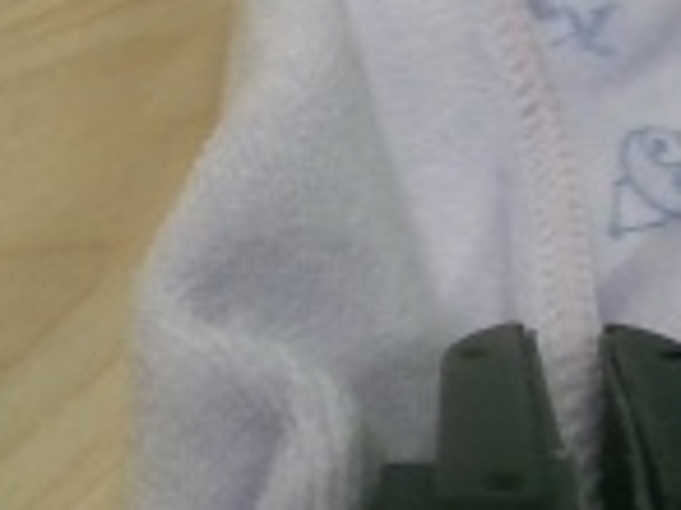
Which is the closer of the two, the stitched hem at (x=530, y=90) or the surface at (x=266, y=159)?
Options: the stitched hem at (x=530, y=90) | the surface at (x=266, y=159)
the surface at (x=266, y=159)
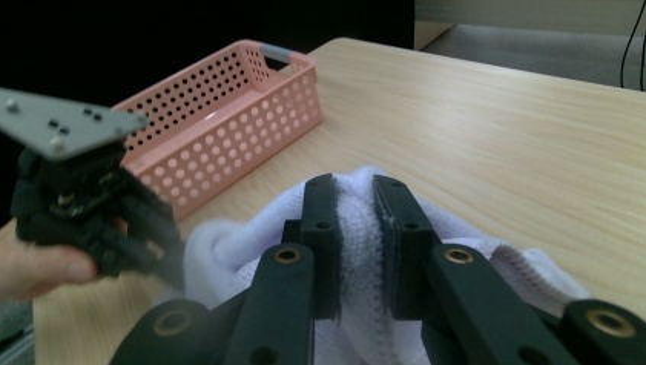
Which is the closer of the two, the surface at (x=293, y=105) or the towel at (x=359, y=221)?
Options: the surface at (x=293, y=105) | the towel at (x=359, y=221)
the towel at (x=359, y=221)
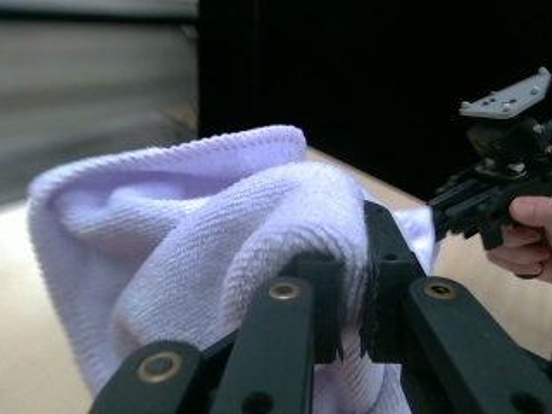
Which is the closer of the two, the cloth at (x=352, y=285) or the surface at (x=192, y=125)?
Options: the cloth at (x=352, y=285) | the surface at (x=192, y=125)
the cloth at (x=352, y=285)
